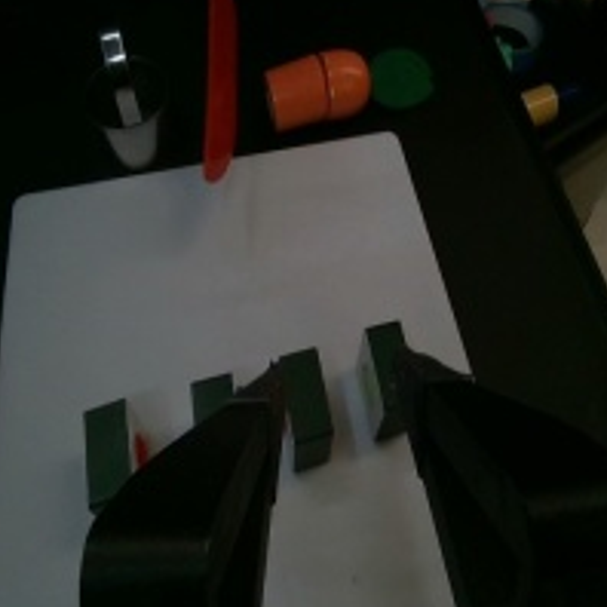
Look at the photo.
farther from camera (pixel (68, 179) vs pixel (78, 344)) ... Pixel (68, 179)
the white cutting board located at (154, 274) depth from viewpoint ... 0.304 meters
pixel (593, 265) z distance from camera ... 0.306 meters
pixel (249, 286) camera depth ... 0.299 meters
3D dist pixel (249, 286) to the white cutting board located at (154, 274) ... 0.061 meters
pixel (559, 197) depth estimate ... 0.329 meters
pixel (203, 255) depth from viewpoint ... 0.309 meters
